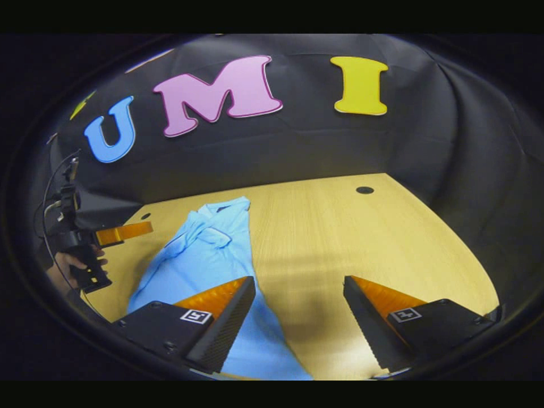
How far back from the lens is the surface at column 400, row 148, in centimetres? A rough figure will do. The camera is 46 centimetres from the surface at column 400, row 148.
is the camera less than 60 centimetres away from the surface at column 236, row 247 Yep.
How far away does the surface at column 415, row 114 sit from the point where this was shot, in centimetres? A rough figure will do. 33 centimetres.
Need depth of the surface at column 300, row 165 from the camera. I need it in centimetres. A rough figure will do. Approximately 58 centimetres.
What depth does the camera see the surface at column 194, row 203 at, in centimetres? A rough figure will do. It's 65 centimetres away.
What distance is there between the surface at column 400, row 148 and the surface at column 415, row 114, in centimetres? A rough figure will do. About 19 centimetres, straight-line.
